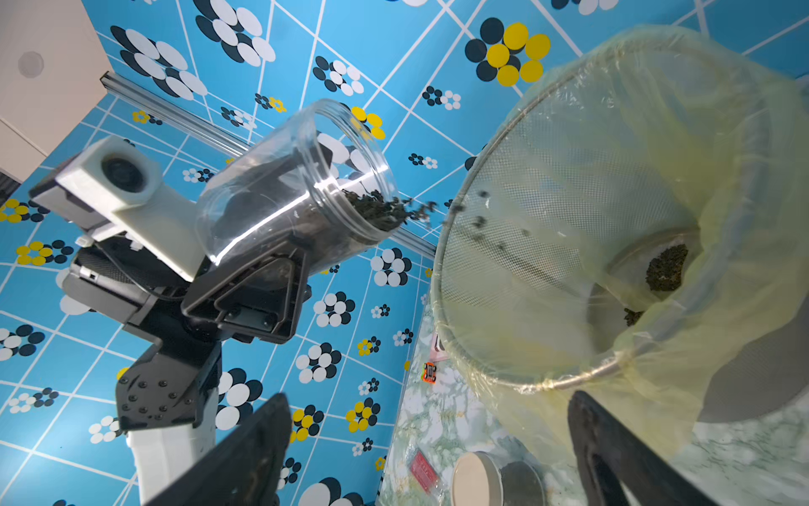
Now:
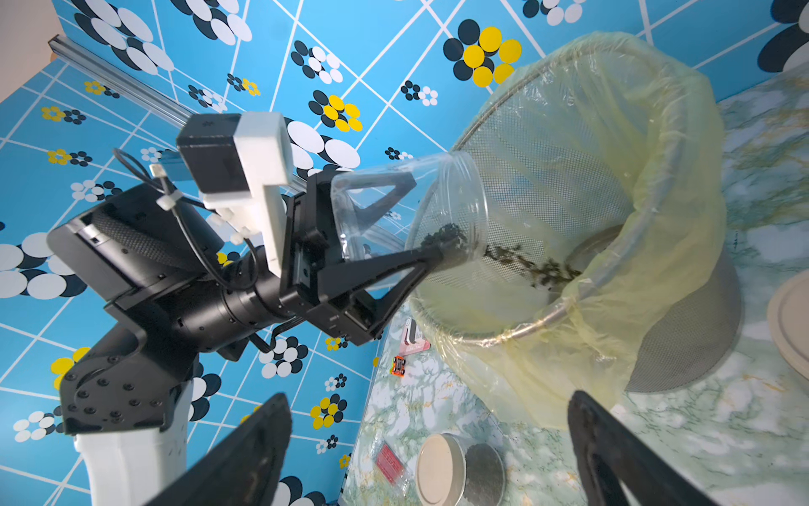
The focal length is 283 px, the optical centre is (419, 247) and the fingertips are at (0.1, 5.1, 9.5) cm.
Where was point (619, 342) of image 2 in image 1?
[681, 393]
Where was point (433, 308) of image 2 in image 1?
[464, 337]
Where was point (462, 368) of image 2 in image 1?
[498, 408]
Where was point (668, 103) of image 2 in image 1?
[744, 118]
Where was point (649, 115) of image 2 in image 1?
[715, 127]
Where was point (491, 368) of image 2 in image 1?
[530, 412]
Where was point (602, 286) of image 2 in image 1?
[663, 341]
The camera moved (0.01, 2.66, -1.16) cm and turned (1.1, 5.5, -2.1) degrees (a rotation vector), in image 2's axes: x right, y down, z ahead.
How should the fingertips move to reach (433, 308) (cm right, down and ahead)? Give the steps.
In image 1: (464, 337)
Lens distortion: small
Corrected for the turn = (464, 337) rotated by (-1.1, -5.5, 2.1) degrees = (433, 343)
Parallax in y = 343 - 308 = 35 px
Pixels from centre = 343 - 247 = 96 px
Depth = (focal length × move down - pixels from centre × move ahead) / parallax = (283 × 2.66 - 96 × (-1.16)) / 35 = (752.78 - (-111.36)) / 35 = 864.14 / 35 = 24.7 cm
Right of the camera ≈ 1.2 cm
Down from the camera ≈ 5.0 cm
From the fingertips = (right, down, depth) - fingertips = (1.2, 5.0, 24.7) - (0.1, 5.1, 9.5) = (1.1, -0.1, 15.2) cm
Would the fingertips close on that exact spot? no
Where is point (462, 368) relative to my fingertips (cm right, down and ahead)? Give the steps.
In image 1: (498, 408)
Lens distortion: small
Corrected for the turn = (498, 408) rotated by (-1.1, -5.5, 2.1) degrees = (464, 414)
Parallax in y = 414 - 368 = 46 px
Pixels from centre = 414 - 247 = 167 px
Depth = (focal length × move down - pixels from centre × move ahead) / parallax = (283 × 2.66 - 167 × (-1.16)) / 46 = (752.78 - (-193.72)) / 46 = 946.5 / 46 = 20.6 cm
Right of the camera ≈ 3.1 cm
Down from the camera ≈ 8.2 cm
From the fingertips = (right, down, depth) - fingertips = (3.1, 8.2, 20.6) - (0.1, 5.1, 9.5) = (3.0, 3.1, 11.1) cm
Would the fingertips close on that exact spot? no
